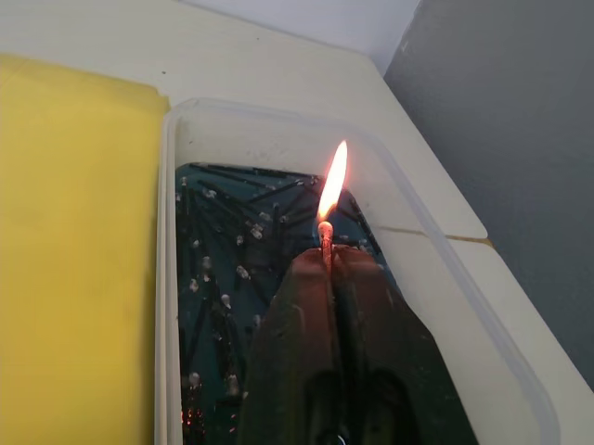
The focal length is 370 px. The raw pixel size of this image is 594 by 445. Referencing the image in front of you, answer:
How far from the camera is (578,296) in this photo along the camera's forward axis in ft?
1.128

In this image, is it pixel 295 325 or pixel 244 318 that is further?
pixel 244 318

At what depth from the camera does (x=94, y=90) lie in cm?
25.0

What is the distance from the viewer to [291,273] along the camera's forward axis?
80 millimetres

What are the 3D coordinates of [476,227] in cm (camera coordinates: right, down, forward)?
(17.1, 0.6, 34.2)

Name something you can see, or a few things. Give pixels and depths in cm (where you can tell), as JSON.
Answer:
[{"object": "tub", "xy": [278, 139]}, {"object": "burning match", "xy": [326, 239], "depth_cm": 9.9}]

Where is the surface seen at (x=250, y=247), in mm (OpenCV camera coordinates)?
(-25, 15, 204)

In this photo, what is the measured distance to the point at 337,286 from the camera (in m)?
0.078

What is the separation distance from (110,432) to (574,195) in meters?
0.423

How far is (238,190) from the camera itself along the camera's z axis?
0.756ft

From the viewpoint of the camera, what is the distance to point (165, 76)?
0.327 meters

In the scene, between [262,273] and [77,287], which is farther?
[262,273]

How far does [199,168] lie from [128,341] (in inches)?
4.75

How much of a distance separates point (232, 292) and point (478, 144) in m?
0.398

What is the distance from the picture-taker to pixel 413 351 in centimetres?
6.1

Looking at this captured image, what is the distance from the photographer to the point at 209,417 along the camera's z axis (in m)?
0.140

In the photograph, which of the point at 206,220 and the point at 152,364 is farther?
the point at 206,220

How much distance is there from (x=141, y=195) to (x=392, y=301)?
167mm
